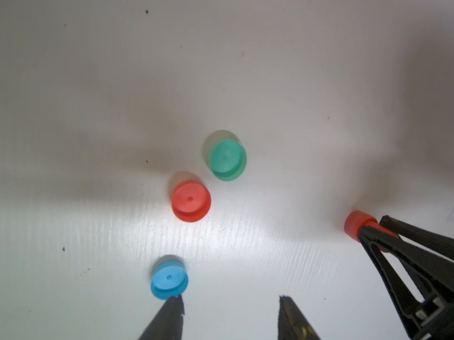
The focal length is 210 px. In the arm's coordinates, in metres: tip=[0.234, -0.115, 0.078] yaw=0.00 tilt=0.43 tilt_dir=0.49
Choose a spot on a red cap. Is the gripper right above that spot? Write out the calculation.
Red cap: at (190, 201)
Spot straight below the gripper: (195, 236)
Offset right in the image ≈ -0.003 m
Offset up in the image ≈ 0.028 m
Image right, in the arm's axes = (cos(yaw), sin(yaw)) = (cos(0.00), sin(0.00)) = (1.000, 0.000)
Image up, in the arm's axes = (-sin(yaw), cos(yaw)) = (0.000, 1.000)
Move = offset right × image right + offset up × image up = -0.003 × (1.000, 0.000) + 0.028 × (0.000, 1.000) = (-0.003, 0.028) m
Goal = tip + move = (0.234, -0.115) + (-0.003, 0.028) = (0.231, -0.087) m
Length of the move = √((-0.003)² + 0.028²) = 0.028 m
Lined up (within 0.02 m)? 0.028 ≥ 0.02, so no
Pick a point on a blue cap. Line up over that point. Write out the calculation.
Blue cap: at (169, 281)
Spot straight below the gripper: (195, 236)
Offset right in the image ≈ -0.021 m
Offset up in the image ≈ -0.029 m
Image right, in the arm's axes = (cos(yaw), sin(yaw)) = (cos(0.00), sin(0.00)) = (1.000, 0.000)
Image up, in the arm's axes = (-sin(yaw), cos(yaw)) = (0.000, 1.000)
Move = offset right × image right + offset up × image up = -0.021 × (1.000, 0.000) + (-0.029) × (0.000, 1.000) = (-0.021, -0.029) m
Goal = tip + move = (0.234, -0.115) + (-0.021, -0.029) = (0.213, -0.144) m
Length of the move = √((-0.021)² + (-0.029)²) = 0.036 m
Lined up before moving (within 0.02 m)? 0.036 ≥ 0.02, so no
